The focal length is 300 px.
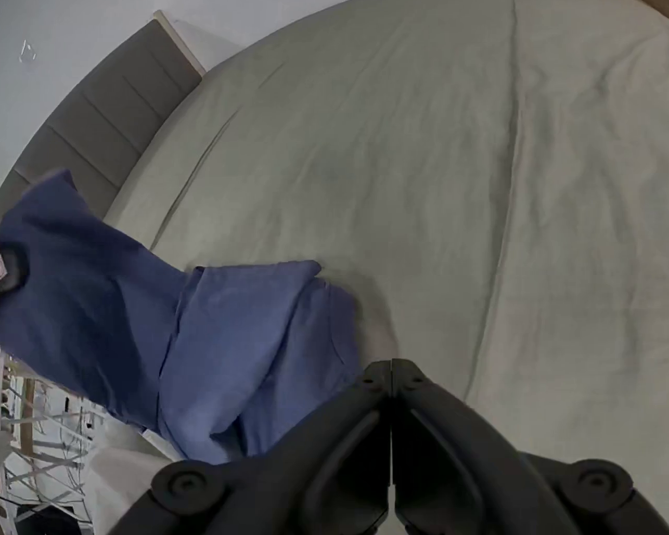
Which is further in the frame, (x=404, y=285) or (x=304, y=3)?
(x=304, y=3)

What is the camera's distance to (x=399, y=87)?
1.020 feet

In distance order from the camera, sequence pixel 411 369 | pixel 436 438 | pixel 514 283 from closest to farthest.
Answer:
pixel 436 438, pixel 411 369, pixel 514 283

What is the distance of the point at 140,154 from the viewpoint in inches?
32.79

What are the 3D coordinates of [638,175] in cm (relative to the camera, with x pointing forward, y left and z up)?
(13.4, -23.1, 6.7)

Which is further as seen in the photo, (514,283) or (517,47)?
(517,47)

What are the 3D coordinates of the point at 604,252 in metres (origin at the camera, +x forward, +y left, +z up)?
(0.136, -0.172, 0.006)

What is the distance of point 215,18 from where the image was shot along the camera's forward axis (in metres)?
0.822

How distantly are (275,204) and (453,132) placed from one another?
7.64 inches

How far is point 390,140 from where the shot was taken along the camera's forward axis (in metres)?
0.271

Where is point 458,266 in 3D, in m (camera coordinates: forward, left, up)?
(0.186, -0.082, 0.000)

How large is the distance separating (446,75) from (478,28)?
15.5 cm

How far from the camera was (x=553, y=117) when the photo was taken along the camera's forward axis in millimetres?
192

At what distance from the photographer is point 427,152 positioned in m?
0.242

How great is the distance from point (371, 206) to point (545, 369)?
0.592 ft

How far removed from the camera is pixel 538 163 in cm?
18.4

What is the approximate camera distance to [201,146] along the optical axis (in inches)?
20.49

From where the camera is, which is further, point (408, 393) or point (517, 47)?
point (517, 47)

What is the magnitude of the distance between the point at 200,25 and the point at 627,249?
1.413 m

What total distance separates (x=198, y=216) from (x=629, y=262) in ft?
1.512

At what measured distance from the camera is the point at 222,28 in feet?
2.830

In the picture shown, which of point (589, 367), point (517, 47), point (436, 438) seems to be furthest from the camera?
point (517, 47)

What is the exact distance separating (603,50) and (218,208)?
0.551 meters
